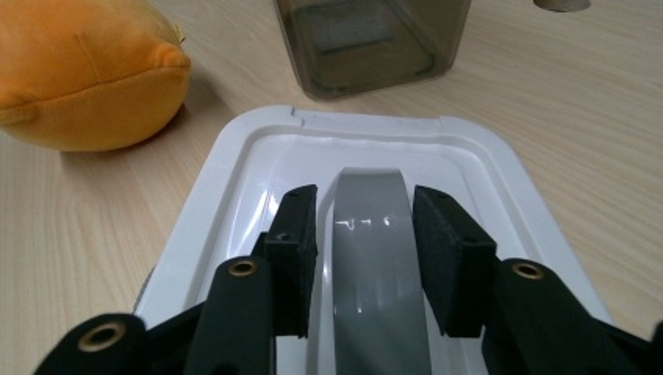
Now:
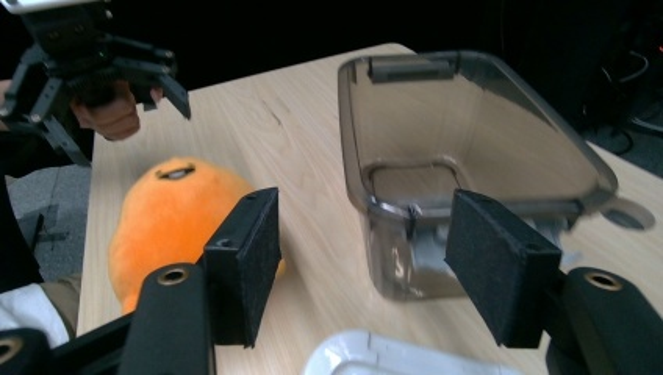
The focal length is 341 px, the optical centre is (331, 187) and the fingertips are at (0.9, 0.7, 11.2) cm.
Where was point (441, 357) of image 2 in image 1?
[374, 117]
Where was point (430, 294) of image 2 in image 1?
[363, 85]
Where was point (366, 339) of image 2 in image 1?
[289, 110]
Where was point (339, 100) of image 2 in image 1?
out of view
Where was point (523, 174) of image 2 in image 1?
out of view
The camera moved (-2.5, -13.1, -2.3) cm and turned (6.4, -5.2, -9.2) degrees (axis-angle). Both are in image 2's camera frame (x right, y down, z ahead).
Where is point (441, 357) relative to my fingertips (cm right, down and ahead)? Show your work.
Match in image 1: (374, 117)
Lens distortion: small
With the camera's turn undone = (374, 117) rotated by (-6.4, 5.2, 9.2) degrees = (413, 165)
Disparity in y = 165 - 357 = -192 px
Pixels from centre = 165 - 187 = -22 px
Depth = (focal length × move down - pixels from centre × move ahead) / disparity = (341 × (-13.1) - (-22) × (-2.3)) / (-192) = (-4467.1 - 50.6) / (-192) = -4517.7 / (-192) = 23.5 cm
Right of the camera = (x - centre x) × depth / focal length = (441 - 331) × 23.5 / 341 = 7.6 cm
Down from the camera = (y - centre y) × depth / focal length = (357 - 187) × 23.5 / 341 = 11.7 cm
Offset = (right, down, depth) - fingertips = (7.6, 11.7, 23.5) - (0.9, 0.7, 11.2) = (6.7, 11.0, 12.3) cm
If I closed now, would that point be between the fingertips? no
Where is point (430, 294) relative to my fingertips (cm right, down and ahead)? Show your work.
Match in image 1: (363, 85)
Lens distortion: small
With the camera's turn undone = (363, 85) rotated by (-6.4, 5.2, 9.2) degrees = (406, 133)
Disparity in y = 133 - 294 = -161 px
Pixels from centre = 133 - 187 = -54 px
Depth = (focal length × move down - pixels from centre × move ahead) / disparity = (341 × (-13.1) - (-54) × (-2.3)) / (-161) = (-4467.1 - 124.2) / (-161) = -4591.3 / (-161) = 28.5 cm
Right of the camera = (x - centre x) × depth / focal length = (430 - 331) × 28.5 / 341 = 8.3 cm
Down from the camera = (y - centre y) × depth / focal length = (294 - 187) × 28.5 / 341 = 8.9 cm
Offset = (right, down, depth) - fingertips = (8.3, 8.9, 28.5) - (0.9, 0.7, 11.2) = (7.4, 8.2, 17.3) cm
If I closed now, would that point be between the fingertips? no
